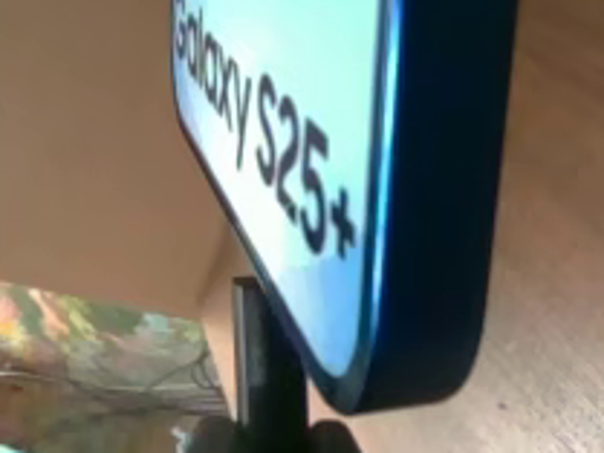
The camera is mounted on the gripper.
**distance from camera to the surface at (507, 258) in inches?**
Approx. 19.8 inches

**The surface at (316, 431) or the surface at (567, 376): which one is nearer the camera?**
The surface at (316, 431)

**Tell me how far into the scene the surface at (278, 266) sits, measured from the camera. (in inches)**
Approx. 2.7 inches

**Compute the depth of the surface at (218, 405) in camera coordinates. (in inches)**
Approx. 110.8 inches

